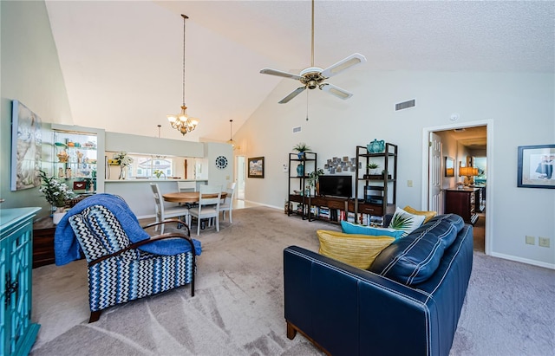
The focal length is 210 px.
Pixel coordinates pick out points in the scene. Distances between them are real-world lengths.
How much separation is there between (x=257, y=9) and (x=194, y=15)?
148 cm

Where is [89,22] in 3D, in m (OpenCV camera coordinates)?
(-3.42, -2.84, 3.85)

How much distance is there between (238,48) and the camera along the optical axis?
509 centimetres

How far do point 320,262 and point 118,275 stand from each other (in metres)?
1.67

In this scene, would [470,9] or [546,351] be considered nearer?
[546,351]

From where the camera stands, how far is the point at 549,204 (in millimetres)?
2771

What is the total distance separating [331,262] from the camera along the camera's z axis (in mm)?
1220

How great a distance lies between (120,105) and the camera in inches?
239

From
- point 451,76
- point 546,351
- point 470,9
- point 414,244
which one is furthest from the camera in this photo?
point 451,76

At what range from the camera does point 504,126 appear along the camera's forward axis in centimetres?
305

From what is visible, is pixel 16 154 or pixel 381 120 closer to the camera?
pixel 16 154

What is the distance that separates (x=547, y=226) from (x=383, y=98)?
3138 mm

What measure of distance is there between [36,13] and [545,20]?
19.7 ft

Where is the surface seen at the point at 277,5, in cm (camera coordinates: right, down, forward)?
(-1, -229, 280)

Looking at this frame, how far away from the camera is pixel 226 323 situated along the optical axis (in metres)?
1.68

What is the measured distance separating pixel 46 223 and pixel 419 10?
5.30m

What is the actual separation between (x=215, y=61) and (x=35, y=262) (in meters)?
5.03

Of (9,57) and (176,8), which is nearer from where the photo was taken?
(9,57)

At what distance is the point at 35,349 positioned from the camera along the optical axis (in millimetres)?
1405

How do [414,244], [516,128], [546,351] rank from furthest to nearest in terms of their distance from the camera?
[516,128] > [546,351] > [414,244]

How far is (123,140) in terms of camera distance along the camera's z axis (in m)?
5.21

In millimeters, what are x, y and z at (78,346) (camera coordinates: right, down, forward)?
(-1357, 1147, 1442)

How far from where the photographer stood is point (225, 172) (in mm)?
6973
